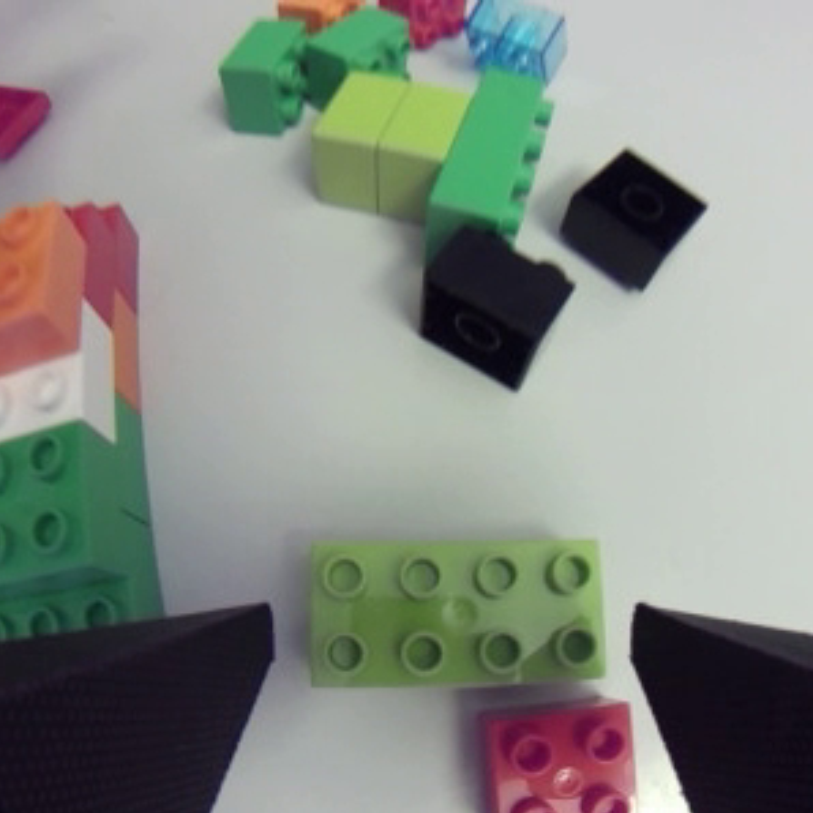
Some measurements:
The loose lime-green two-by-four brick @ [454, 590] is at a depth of 12.8 centimetres.
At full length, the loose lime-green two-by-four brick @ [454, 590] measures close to 6.2 centimetres.
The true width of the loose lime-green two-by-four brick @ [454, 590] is 3.0 centimetres.
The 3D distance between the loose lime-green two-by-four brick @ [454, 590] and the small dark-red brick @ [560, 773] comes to 4.6 centimetres.
